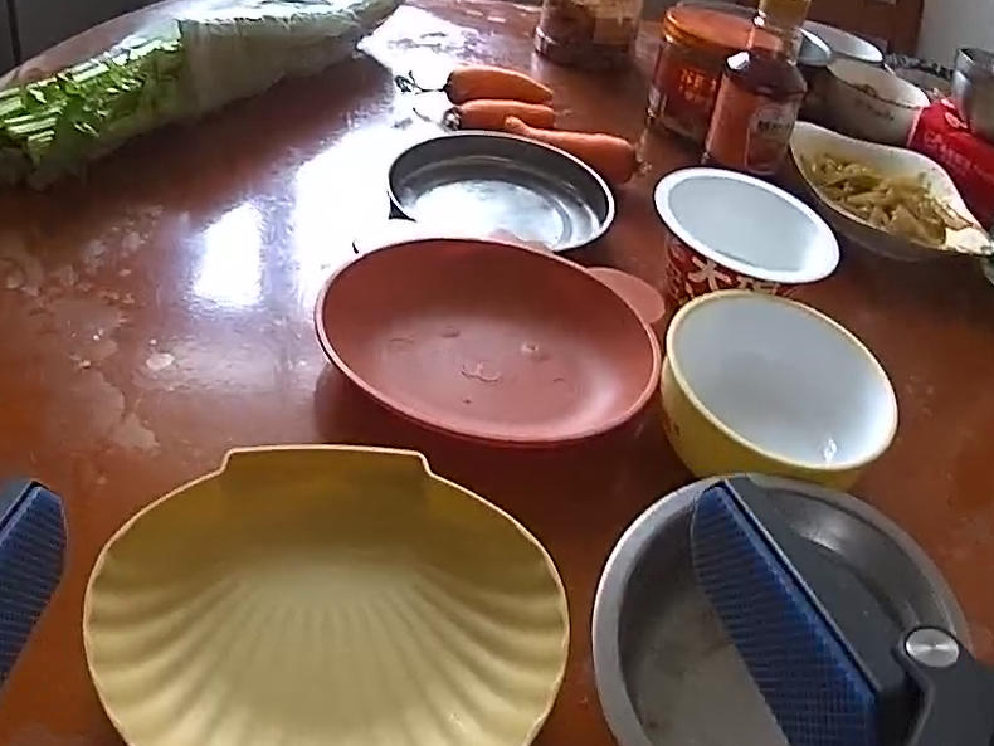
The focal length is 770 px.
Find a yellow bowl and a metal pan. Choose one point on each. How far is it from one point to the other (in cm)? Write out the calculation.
Yellow bowl: pixel (766, 385), depth ≈ 34.3 cm
Metal pan: pixel (515, 186), depth ≈ 50.3 cm
Gap across the image ≈ 15.0 cm
Depth gap = 50.3 - 34.3 = 16.0 cm
Distance = √(gap across the image² + depth gap²) = √(15.0² + 16.0²) = 21.9 cm
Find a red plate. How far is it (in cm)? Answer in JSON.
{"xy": [480, 340], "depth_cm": 37.4}
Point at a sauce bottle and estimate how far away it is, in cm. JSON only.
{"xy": [759, 96], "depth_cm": 47.8}
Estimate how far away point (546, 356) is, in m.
0.363
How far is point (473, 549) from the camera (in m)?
0.261
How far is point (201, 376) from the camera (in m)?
0.344
